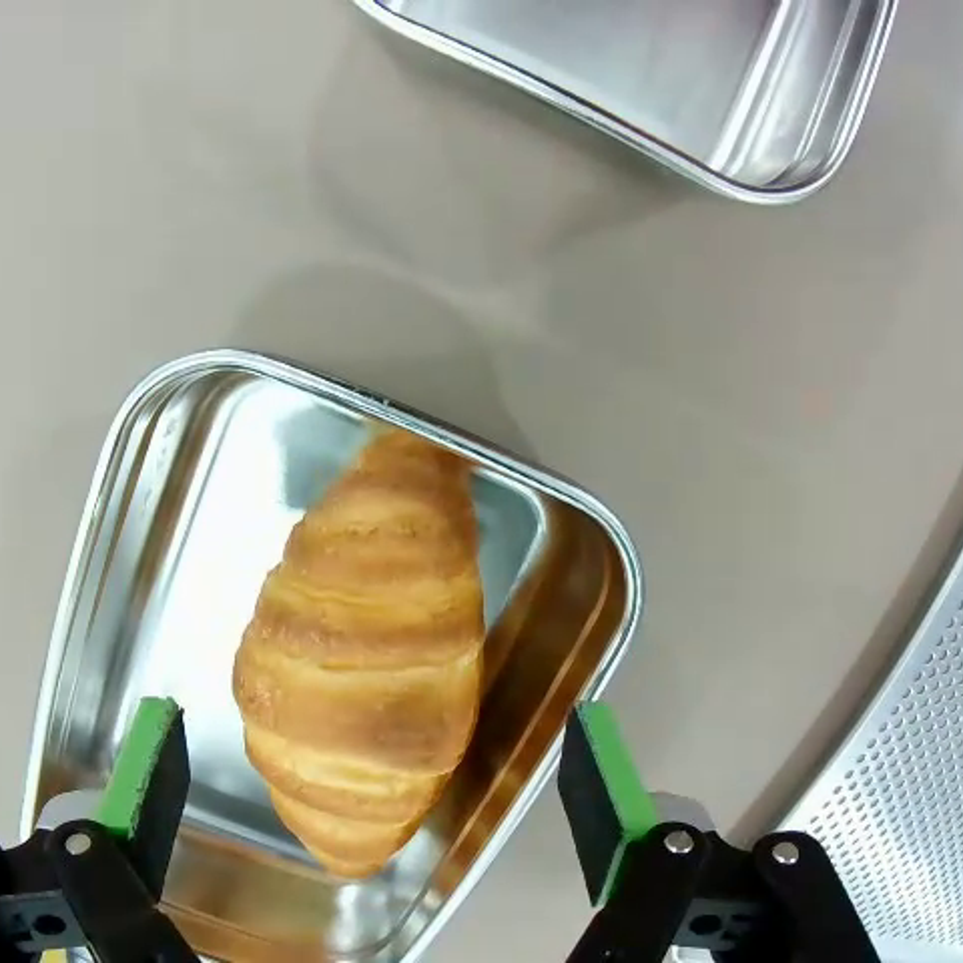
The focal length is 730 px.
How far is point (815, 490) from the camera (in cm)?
20.4
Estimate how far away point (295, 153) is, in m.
0.183
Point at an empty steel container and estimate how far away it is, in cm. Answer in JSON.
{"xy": [687, 103], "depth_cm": 17.1}
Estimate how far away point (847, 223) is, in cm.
17.9
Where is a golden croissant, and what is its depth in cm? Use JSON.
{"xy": [368, 643], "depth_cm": 17.7}
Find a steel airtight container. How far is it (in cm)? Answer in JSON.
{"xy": [113, 520], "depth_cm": 16.8}
